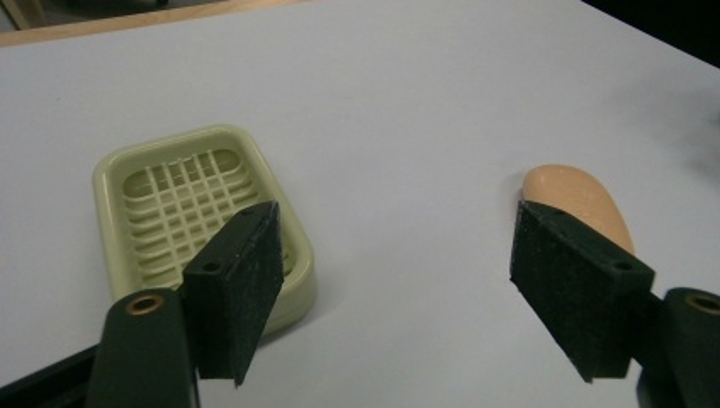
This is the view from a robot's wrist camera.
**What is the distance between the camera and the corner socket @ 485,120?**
This photo doesn't show any corner socket.

